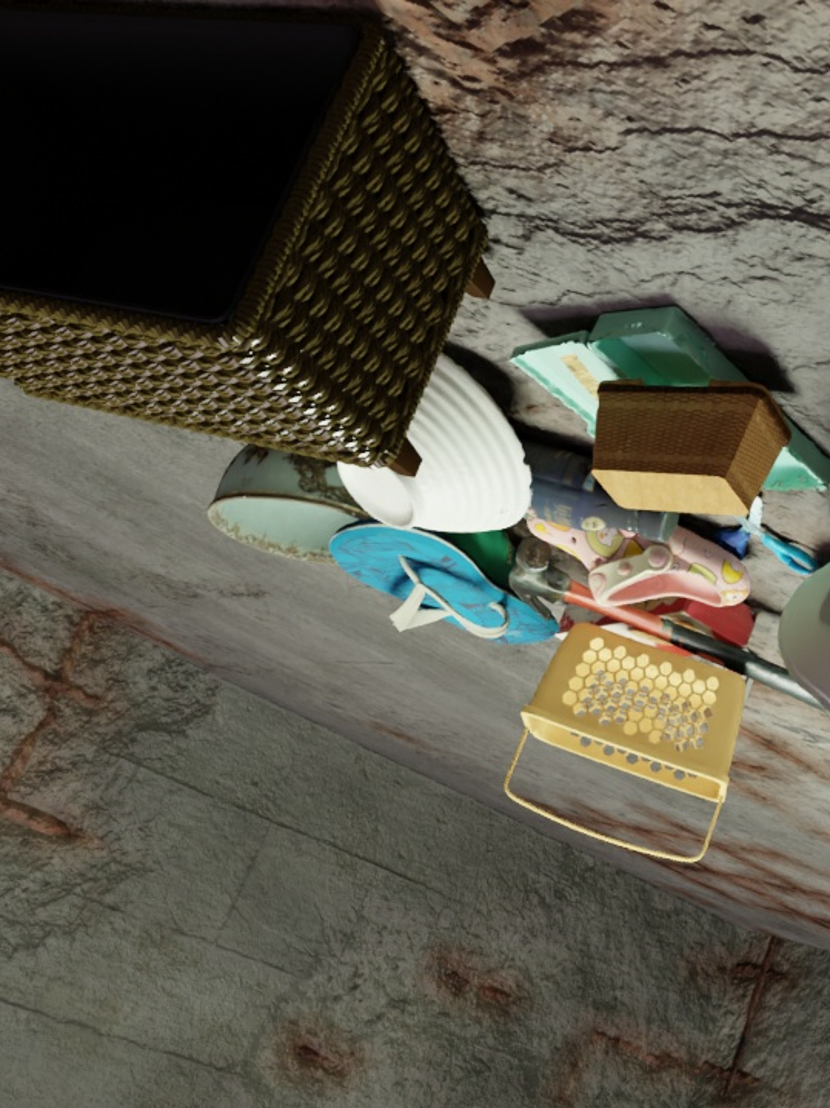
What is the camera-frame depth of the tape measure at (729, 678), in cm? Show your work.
Edges: (694, 656), (749, 689)
Real size across the view ≈ 6.2 cm
Apparent size = sqrt((749 - 694)^2 + (689 - 656)^2) = 64 px
Focal length ≈ 1410 px
Distance = focal length * real size / apparent size = 1410 * 6.2 / 64 = 136.6 cm
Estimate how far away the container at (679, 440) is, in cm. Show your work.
Edges: (593, 443), (787, 443)
Real size across the view ≈ 11.7 cm
Apparent size = 787 - 593 = 194 px
Distance = focal length * real size / apparent size = 1410 * 11.7 / 194 = 85.0 cm
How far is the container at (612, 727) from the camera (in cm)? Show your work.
Edges: (521, 710), (729, 778)
Real size across the view ≈ 19.1 cm
Apparent size = sqrt((729 - 521)^2 + (778 - 710)^2) = 219 px
Distance = focal length * real size / apparent size = 1410 * 19.1 / 219 = 123.0 cm
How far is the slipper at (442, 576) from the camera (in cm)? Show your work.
Edges: (331, 539), (556, 632)
Real size across the view ≈ 21.4 cm
Apparent size = sqrt((556 - 331)^2 + (632 - 539)^2) = 243 px
Distance = focal length * real size / apparent size = 1410 * 21.4 / 243 = 124.2 cm
